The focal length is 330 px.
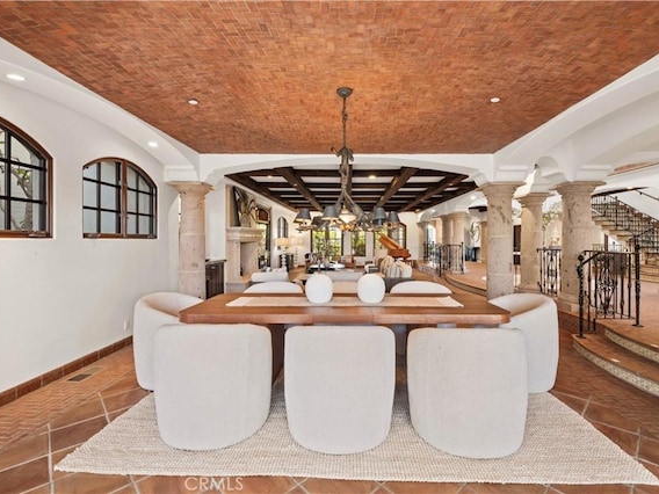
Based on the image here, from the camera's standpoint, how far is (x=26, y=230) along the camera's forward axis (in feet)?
10.3

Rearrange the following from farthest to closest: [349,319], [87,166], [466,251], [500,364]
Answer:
[466,251], [87,166], [349,319], [500,364]

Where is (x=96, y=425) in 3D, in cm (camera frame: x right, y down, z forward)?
(-171, 131, 251)

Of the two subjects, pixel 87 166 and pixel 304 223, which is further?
pixel 304 223

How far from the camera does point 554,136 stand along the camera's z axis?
3.70m

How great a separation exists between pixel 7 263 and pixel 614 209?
1418 centimetres

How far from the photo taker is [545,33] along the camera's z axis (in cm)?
199

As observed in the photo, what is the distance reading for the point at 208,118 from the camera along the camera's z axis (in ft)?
11.7

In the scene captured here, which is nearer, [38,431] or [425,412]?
[425,412]

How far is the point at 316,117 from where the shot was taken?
11.4ft

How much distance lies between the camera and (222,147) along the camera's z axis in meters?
4.70

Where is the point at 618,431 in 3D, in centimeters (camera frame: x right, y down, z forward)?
(205, 131, 224)

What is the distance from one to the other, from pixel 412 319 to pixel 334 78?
196 centimetres

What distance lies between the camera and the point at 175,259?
5.62 metres

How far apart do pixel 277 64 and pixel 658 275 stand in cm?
1051

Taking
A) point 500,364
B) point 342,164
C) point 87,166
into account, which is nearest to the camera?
point 500,364

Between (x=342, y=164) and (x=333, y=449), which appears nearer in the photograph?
(x=333, y=449)

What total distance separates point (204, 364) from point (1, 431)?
1760 millimetres

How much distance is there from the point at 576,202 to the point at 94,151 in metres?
6.78

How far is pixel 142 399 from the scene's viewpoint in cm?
288

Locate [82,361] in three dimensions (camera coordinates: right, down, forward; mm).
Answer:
(-2668, 1241, 3710)

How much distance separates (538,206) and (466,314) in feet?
18.4

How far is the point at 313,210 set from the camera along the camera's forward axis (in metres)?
14.8
